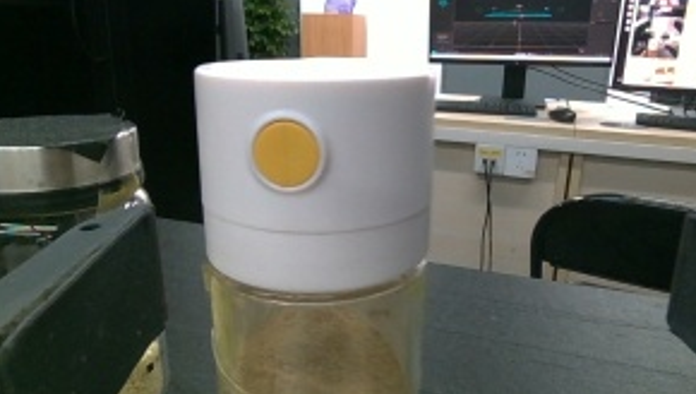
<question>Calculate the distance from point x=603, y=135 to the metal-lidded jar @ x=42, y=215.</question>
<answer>1.42 m</answer>
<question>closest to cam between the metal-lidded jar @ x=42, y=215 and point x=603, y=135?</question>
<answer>the metal-lidded jar @ x=42, y=215</answer>
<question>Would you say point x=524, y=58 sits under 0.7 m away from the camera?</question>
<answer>no</answer>
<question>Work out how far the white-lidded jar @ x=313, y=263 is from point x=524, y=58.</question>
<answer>1.74 m</answer>
